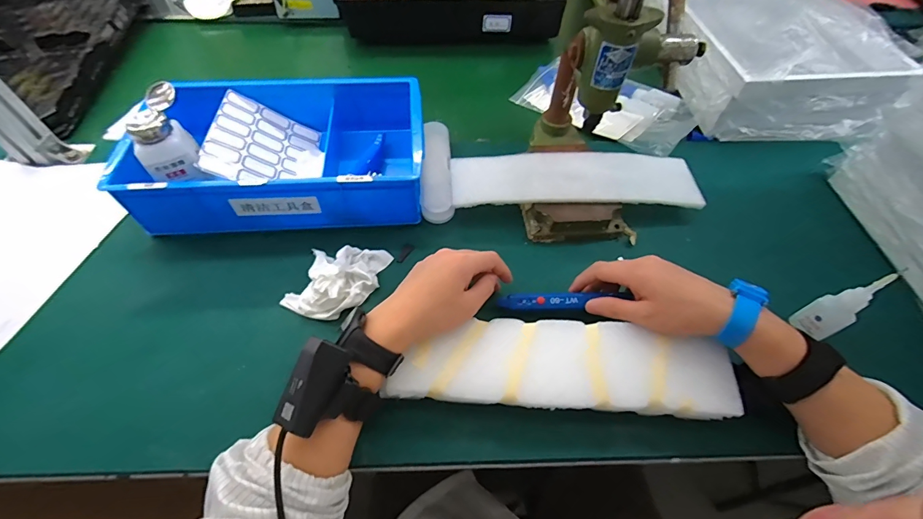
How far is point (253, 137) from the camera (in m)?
0.538
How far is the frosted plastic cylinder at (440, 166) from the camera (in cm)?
58.4
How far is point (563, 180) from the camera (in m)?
0.542
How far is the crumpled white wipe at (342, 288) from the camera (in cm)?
46.8
